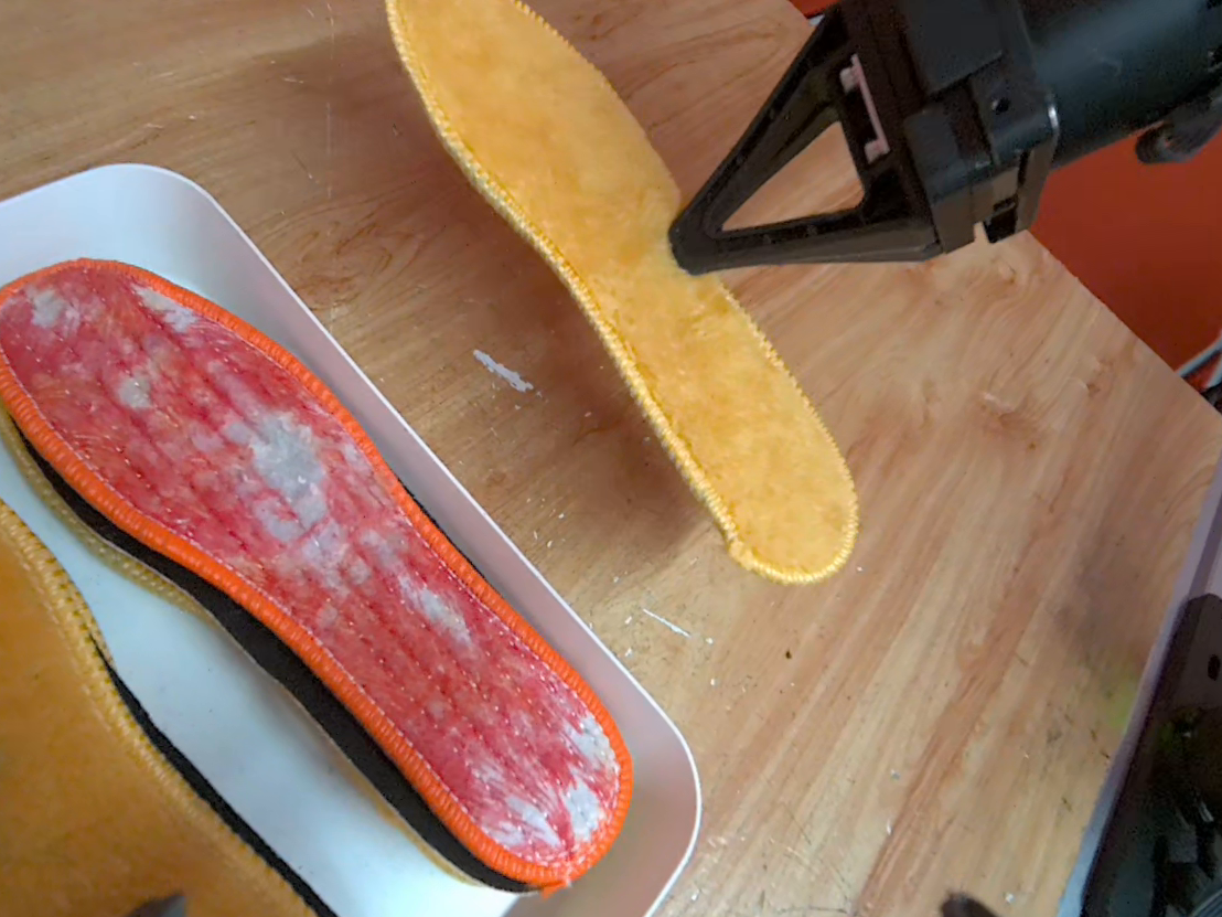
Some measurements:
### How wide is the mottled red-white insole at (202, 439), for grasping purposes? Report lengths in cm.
5.6 cm

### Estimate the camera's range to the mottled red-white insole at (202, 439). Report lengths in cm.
22.3 cm

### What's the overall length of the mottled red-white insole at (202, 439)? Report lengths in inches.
9.3 in

